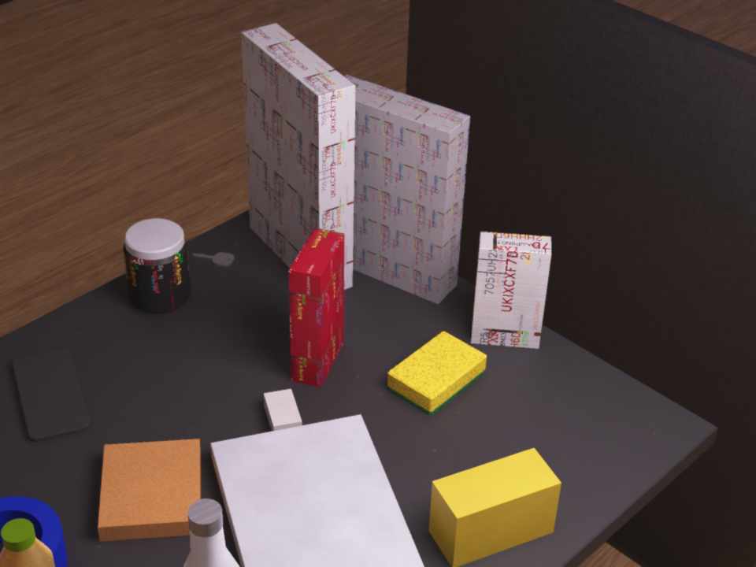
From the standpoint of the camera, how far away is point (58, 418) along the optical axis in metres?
1.525

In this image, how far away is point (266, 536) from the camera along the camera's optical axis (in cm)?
136.6

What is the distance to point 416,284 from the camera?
1.731 m

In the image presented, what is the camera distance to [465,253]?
2.137 meters

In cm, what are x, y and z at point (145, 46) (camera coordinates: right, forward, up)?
(-65.8, 360.2, 66.9)

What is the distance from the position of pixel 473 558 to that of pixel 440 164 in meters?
0.499

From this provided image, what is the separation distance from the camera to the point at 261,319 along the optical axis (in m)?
1.695

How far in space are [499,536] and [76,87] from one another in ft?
7.813

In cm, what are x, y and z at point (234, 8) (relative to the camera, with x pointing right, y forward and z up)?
(-43.0, 381.0, 82.3)

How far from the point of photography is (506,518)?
135.9cm

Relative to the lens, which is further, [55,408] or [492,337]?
[492,337]

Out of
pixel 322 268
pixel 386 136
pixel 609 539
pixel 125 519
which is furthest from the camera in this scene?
pixel 609 539

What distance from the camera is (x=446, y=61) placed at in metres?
1.969

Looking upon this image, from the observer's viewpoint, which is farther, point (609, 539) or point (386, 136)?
point (609, 539)

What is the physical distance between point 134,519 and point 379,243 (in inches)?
21.13

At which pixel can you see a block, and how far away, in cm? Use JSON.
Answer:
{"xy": [494, 507], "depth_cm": 133.8}

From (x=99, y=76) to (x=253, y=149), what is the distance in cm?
183.9

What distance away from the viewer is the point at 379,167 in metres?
1.658
